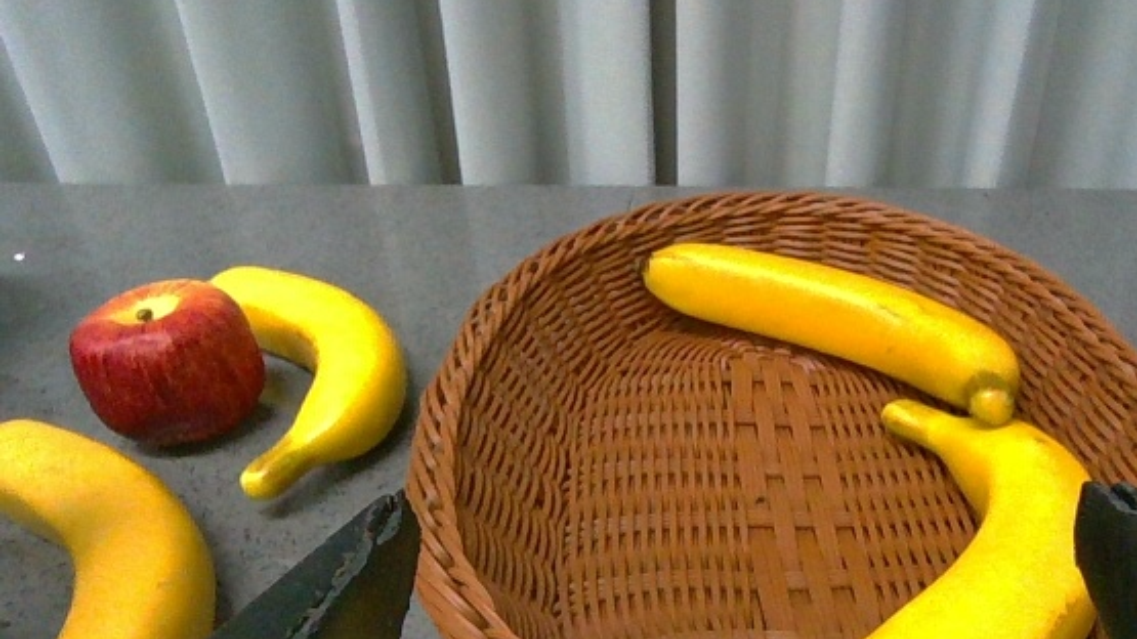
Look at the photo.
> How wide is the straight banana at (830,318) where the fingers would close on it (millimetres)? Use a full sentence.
Measured across, the straight banana at (830,318) comes to 40 millimetres.
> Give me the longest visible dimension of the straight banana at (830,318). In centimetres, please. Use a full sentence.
Judging from the image, the straight banana at (830,318) is about 17.5 centimetres long.
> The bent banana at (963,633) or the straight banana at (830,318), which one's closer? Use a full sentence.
Out of the straight banana at (830,318) and the bent banana at (963,633), closest to the camera is the bent banana.
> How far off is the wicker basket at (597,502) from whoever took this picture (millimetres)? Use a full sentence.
In this image, the depth of the wicker basket at (597,502) is roughly 310 millimetres.
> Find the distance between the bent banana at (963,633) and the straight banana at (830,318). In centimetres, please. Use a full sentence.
Measured in 3D, the distance from the bent banana at (963,633) to the straight banana at (830,318) is 18.2 centimetres.
